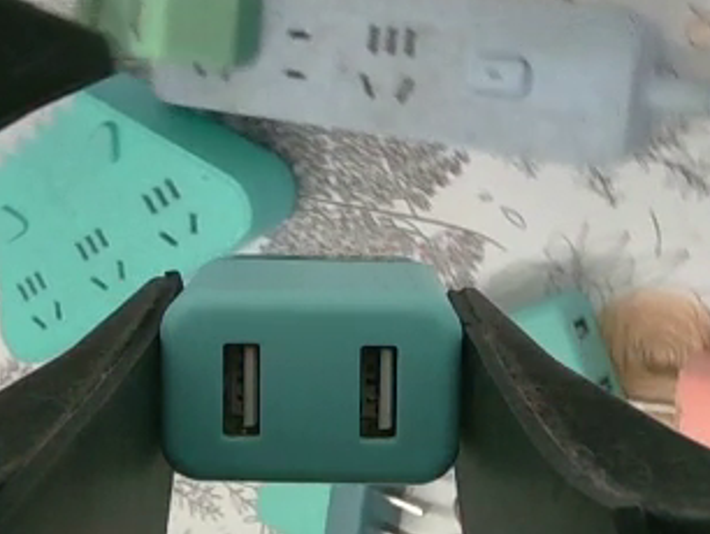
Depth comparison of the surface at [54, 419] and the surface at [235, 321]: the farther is the surface at [235, 321].
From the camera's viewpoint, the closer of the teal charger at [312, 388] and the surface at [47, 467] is the surface at [47, 467].
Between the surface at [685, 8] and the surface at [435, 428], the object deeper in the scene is the surface at [685, 8].
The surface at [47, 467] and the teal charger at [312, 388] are 49 mm apart.
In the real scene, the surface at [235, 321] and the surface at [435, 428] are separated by 29 mm, point to point.
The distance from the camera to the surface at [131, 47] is 268 mm.
